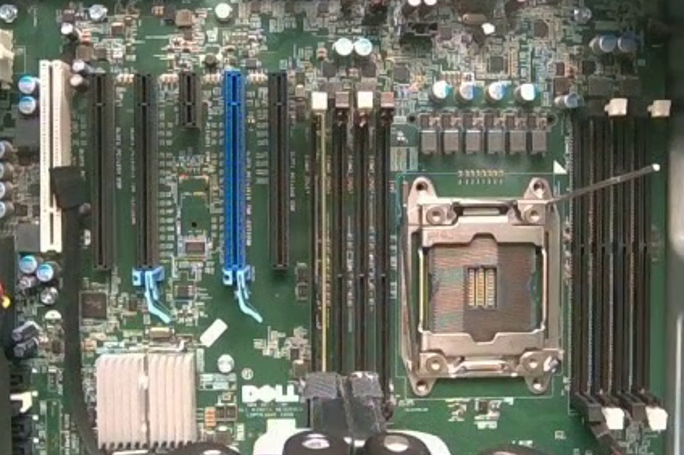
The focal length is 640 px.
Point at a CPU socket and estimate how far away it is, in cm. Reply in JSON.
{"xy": [481, 258], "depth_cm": 30.1}
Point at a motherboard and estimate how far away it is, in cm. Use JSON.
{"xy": [236, 154], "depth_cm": 29.2}
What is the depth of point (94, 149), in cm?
28.9
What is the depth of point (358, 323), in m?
0.299
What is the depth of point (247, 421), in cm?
30.2
